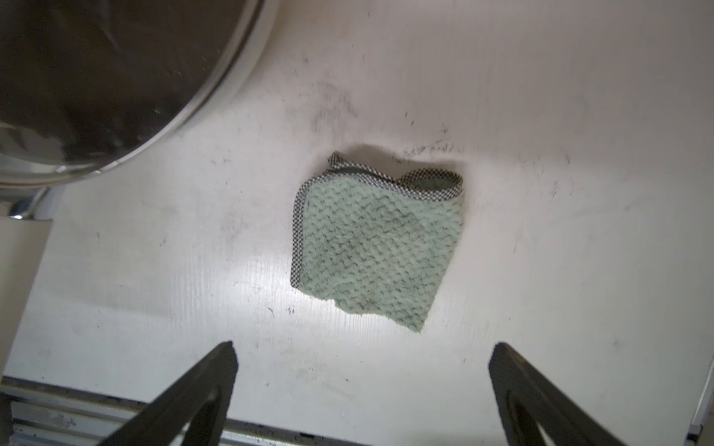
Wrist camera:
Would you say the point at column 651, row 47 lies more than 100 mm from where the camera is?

Yes

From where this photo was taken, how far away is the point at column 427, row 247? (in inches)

9.1 in

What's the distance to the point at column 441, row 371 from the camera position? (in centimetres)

25.4 cm

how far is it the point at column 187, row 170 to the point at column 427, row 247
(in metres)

0.239 m

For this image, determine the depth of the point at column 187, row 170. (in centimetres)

24.1 cm

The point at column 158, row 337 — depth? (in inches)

10.7 in

